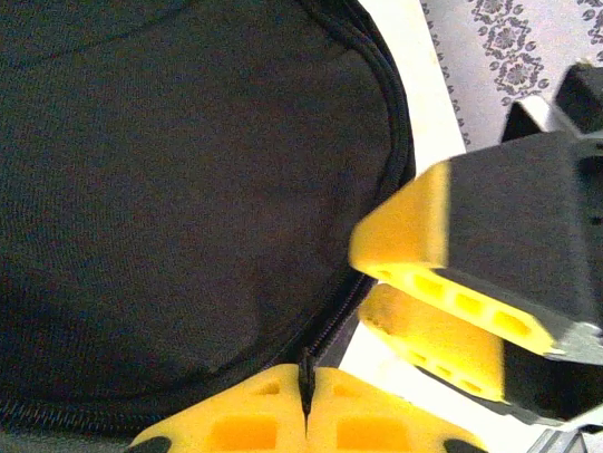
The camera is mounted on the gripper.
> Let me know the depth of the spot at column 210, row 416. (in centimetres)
7.0 cm
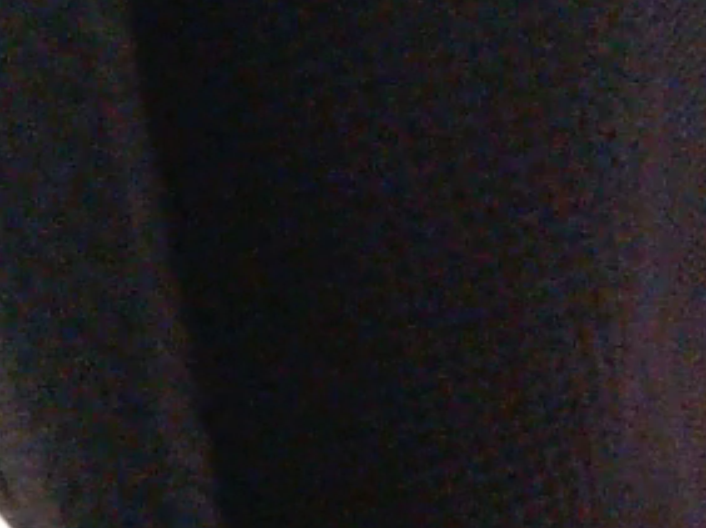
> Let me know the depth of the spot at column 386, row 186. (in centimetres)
7.3 cm
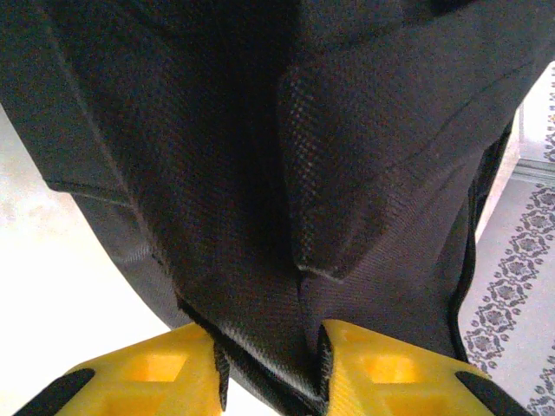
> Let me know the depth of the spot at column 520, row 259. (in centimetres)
72.6 cm
